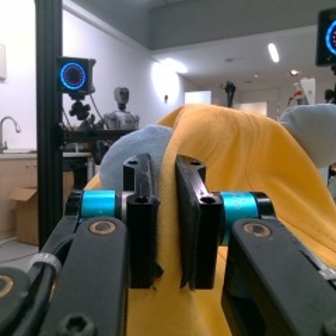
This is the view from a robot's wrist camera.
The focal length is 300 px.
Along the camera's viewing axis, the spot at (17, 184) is 10 feet out.
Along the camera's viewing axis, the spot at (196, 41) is 19 feet out.
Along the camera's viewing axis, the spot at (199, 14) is 19 feet out.
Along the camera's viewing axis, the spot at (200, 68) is 22 feet out.
